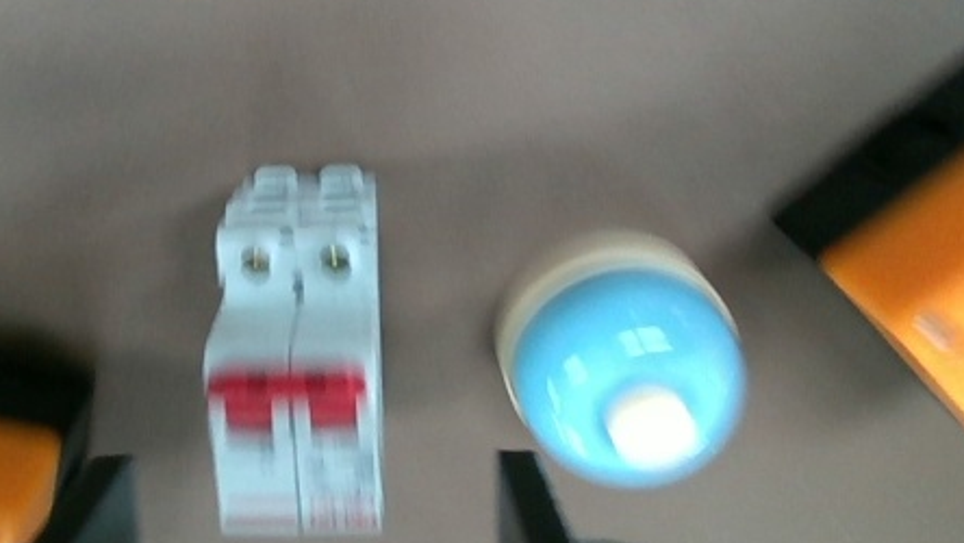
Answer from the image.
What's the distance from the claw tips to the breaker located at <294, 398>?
0.7 inches

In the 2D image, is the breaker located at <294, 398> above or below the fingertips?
above

